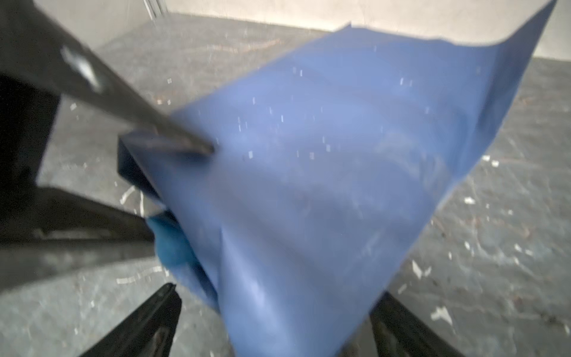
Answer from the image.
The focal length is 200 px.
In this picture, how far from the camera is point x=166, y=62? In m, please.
~0.333 meters

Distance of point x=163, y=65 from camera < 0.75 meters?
yes

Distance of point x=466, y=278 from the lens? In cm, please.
~12.9 centimeters

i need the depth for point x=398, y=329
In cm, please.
~7.2 centimeters

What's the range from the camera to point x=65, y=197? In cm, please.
~9.1 centimeters

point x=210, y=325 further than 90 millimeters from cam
yes

